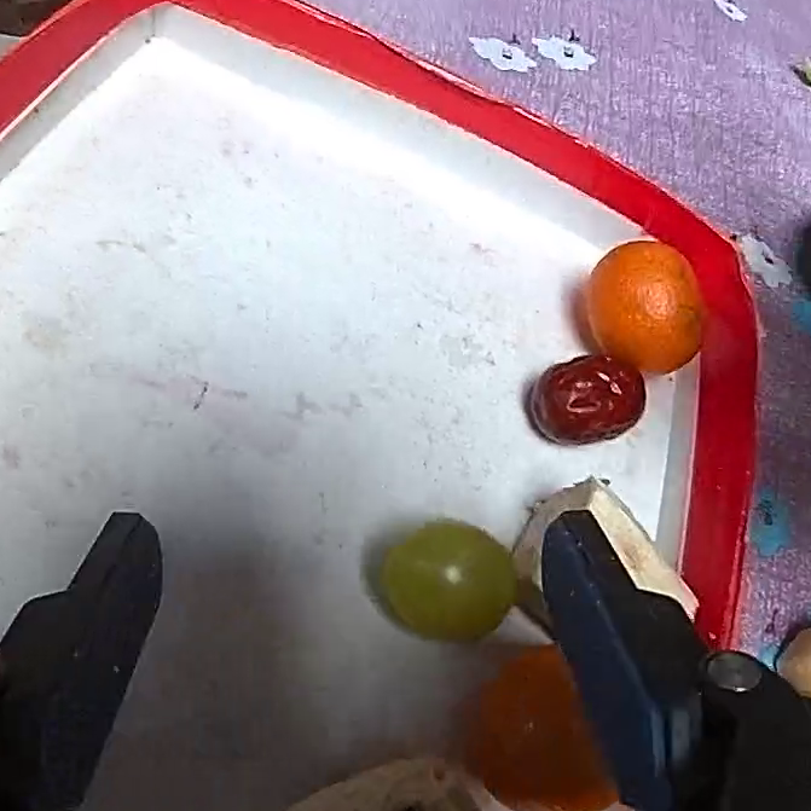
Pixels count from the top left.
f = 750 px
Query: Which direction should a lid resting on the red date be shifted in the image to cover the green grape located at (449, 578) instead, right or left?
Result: left
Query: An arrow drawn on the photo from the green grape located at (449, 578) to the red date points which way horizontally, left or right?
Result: right
